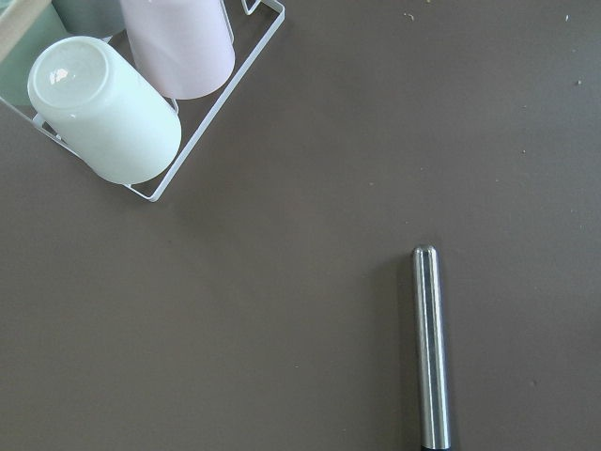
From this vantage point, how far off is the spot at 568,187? Roughly 42.8 cm from the viewpoint.
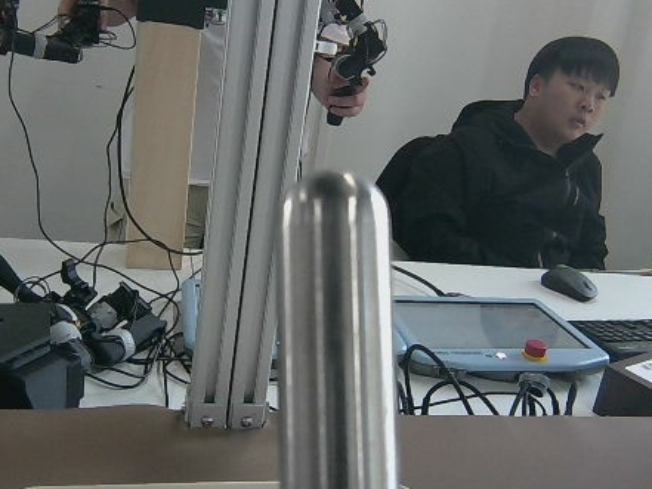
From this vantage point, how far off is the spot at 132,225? Roughly 110.4 cm from the viewpoint.
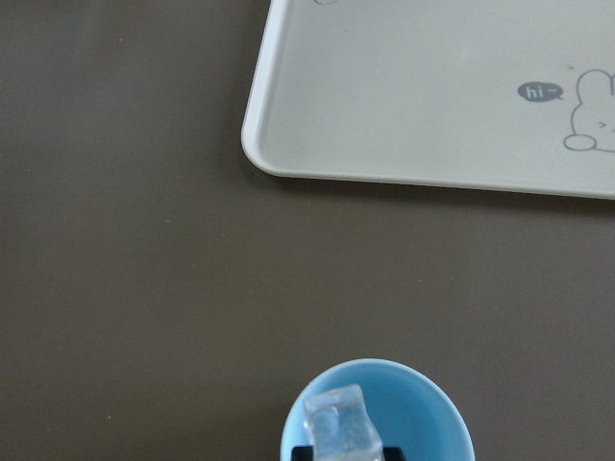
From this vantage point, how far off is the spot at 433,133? Roughly 30.8 cm from the viewpoint.
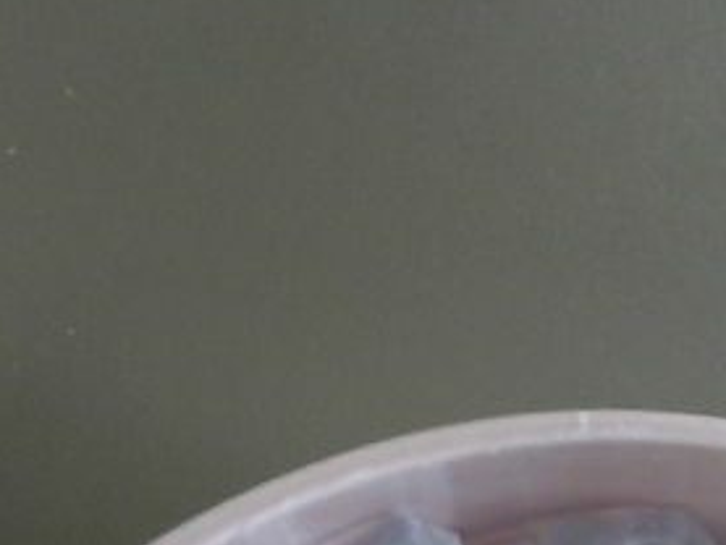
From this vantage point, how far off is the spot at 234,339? Roughly 23.8 cm from the viewpoint.
